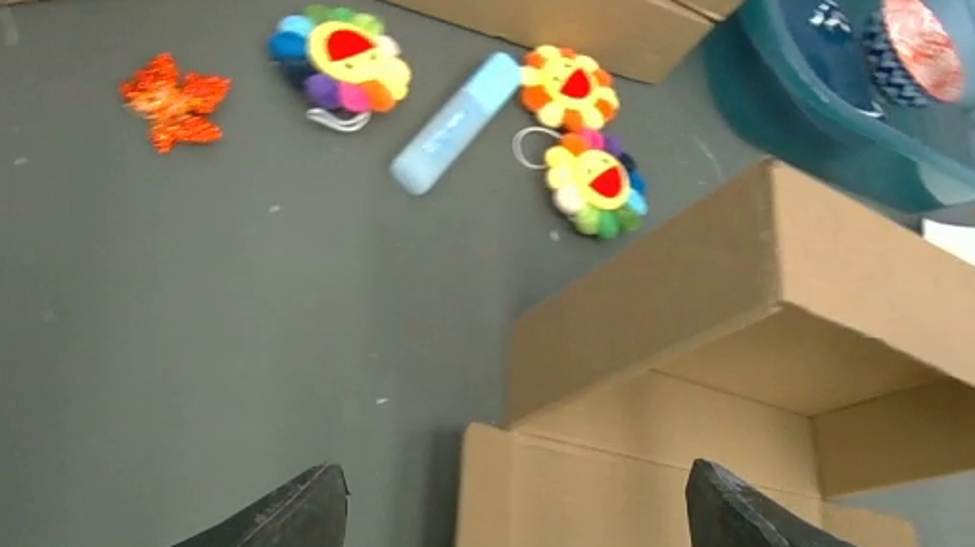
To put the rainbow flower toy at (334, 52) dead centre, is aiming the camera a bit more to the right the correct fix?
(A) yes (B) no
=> (B)
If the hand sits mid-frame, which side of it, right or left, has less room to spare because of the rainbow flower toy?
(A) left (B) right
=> (A)
